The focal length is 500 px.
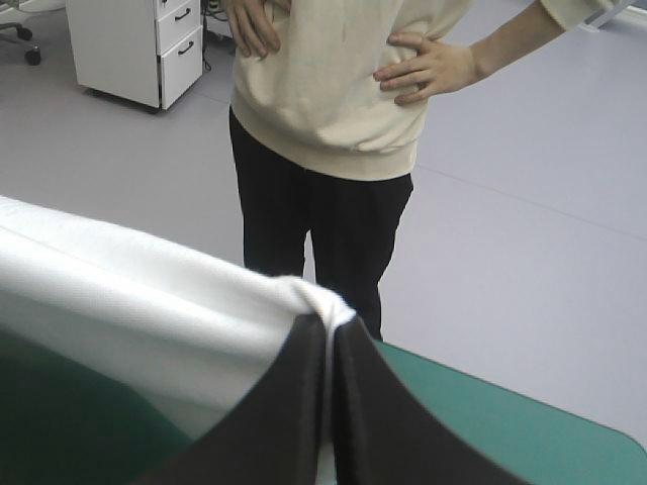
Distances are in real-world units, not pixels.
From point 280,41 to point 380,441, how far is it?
0.673 meters

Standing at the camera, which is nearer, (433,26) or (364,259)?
(433,26)

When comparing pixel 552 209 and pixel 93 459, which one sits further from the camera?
pixel 552 209

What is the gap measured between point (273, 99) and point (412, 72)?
199mm

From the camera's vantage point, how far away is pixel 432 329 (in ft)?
4.907

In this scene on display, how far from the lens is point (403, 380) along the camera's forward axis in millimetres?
549

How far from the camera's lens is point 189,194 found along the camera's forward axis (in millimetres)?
1826

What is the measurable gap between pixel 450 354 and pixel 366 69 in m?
1.030

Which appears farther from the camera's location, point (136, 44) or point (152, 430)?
point (136, 44)

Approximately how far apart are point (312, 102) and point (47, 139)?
5.277 feet

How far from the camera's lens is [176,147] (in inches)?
79.75

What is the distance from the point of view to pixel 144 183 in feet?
5.993

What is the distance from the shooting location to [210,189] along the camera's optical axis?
73.44 inches

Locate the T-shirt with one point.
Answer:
[151, 313]

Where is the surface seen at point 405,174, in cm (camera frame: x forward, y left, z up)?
(79.1, -13.2, 7.1)

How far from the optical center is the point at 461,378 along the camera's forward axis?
0.563 metres

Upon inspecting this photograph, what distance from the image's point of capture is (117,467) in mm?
439

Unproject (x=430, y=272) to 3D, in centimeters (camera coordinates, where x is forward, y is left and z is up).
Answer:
(167.2, -36.1, -17.9)
